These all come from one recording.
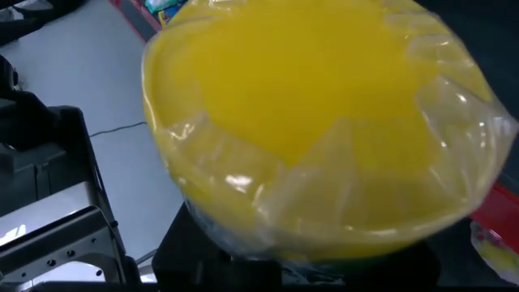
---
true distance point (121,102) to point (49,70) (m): 0.86
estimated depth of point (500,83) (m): 0.29
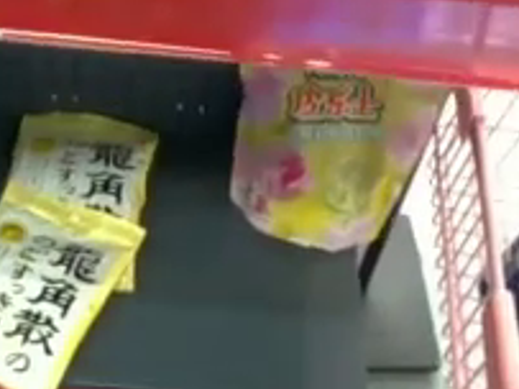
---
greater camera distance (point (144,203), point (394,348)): point (394,348)
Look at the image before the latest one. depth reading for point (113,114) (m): 1.65
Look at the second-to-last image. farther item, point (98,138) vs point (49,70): point (49,70)
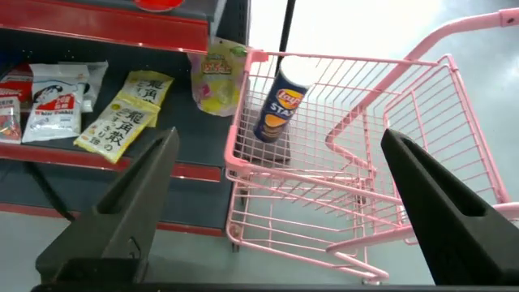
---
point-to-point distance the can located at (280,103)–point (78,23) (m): 0.33
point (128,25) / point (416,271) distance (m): 1.36
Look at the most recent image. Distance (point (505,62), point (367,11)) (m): 1.05
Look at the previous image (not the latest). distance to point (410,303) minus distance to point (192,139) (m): 0.44
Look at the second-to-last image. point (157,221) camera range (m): 0.77
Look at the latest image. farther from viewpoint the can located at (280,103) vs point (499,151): point (499,151)
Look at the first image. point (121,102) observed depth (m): 1.69
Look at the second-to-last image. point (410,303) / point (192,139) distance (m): 0.57
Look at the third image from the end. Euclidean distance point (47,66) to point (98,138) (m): 1.01
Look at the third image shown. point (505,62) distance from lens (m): 1.94
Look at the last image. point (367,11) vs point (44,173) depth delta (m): 1.10
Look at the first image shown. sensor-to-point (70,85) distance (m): 1.89
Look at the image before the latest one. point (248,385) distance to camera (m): 0.68
